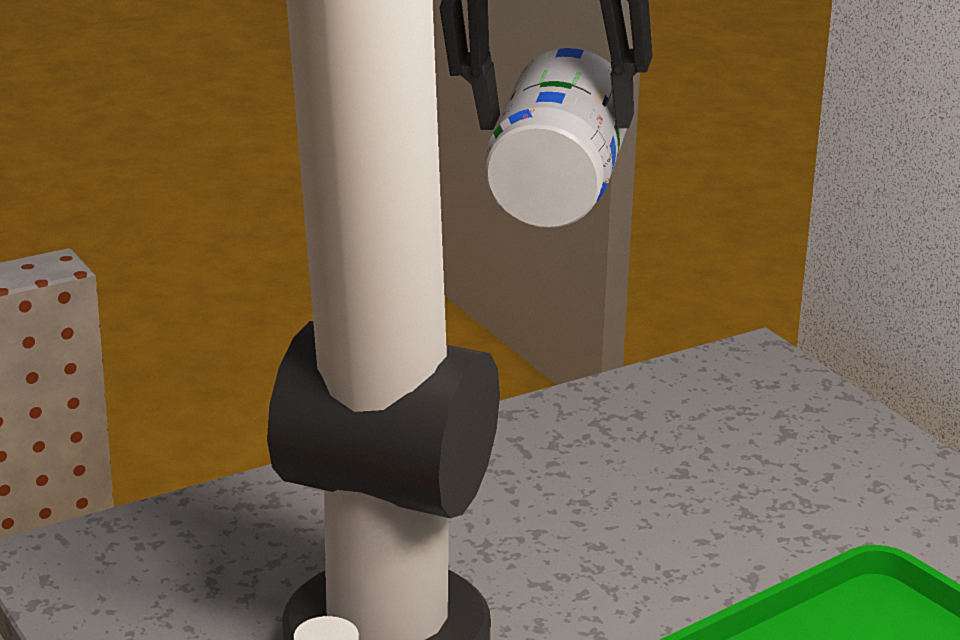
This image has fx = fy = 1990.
Along the camera's viewing axis, the jar at (555, 140) is 4.2 feet out.
Along the camera's viewing axis, the spot at (496, 297) is 11.8 feet out.
Along the camera's viewing axis, the spot at (604, 154) is 4.3 feet out.
Along the camera's viewing axis, the spot at (235, 156) is 14.3 feet out.
Along the camera's viewing axis, the spot at (379, 573) is 3.7 feet out.
Along the camera's viewing axis, the spot at (395, 502) is 3.6 feet out.
In the depth comparison of the spot at (98, 249) and the spot at (279, 20), the closer one is the spot at (98, 249).
The distance separating the jar at (555, 140) and the spot at (98, 249) is roughly 9.1 feet.
